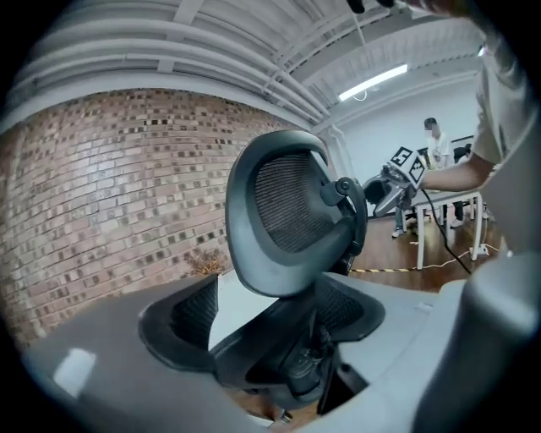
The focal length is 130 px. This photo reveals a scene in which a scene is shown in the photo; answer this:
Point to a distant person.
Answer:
[433,144]

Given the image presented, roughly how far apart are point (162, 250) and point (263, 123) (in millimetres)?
1629

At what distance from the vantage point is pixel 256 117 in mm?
1304

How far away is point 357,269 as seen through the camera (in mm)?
1366

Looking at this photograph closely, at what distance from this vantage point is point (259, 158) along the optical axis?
152mm

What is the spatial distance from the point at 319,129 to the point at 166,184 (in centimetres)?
283.3

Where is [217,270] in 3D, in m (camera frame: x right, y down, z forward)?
(-0.352, 0.375, 0.772)

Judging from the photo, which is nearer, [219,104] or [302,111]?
[219,104]

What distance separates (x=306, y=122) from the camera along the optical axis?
227.9cm

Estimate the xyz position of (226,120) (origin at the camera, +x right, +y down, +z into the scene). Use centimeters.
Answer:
(-41.4, -89.0, 101.5)

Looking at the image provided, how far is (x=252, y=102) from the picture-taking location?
1279mm

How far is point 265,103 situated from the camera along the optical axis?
1.446 meters

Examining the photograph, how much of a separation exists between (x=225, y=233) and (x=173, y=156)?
0.637 m

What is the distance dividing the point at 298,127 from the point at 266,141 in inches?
96.45

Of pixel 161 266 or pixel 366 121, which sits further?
pixel 366 121

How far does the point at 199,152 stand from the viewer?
80.7 centimetres

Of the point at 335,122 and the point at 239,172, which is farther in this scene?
the point at 335,122

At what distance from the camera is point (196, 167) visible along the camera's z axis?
786mm
